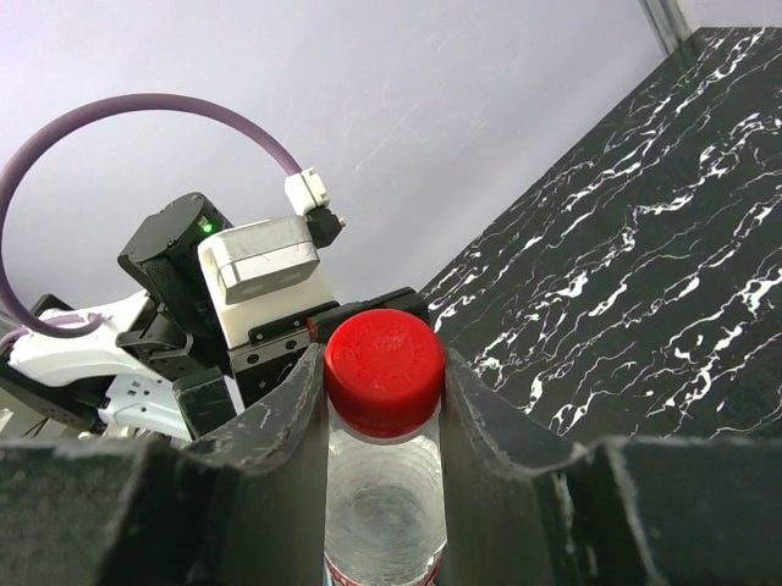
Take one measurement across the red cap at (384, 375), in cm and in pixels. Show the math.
Physical span ≈ 3.5 cm
Opposite edges: (384, 308), (384, 437)
Apparent span = 437 - 308 = 129 px
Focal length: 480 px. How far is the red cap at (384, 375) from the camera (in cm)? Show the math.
Distance from the camera = focal length * physical span / apparent span = 480 * 3.5 / 129 = 13.0 cm
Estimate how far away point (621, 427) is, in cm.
44.9
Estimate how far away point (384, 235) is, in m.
0.802
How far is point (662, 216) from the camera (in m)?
0.557
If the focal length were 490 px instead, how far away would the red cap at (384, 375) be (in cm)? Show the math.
Distance from the camera = focal length * physical span / apparent span = 490 * 3.5 / 129 = 13.3 cm
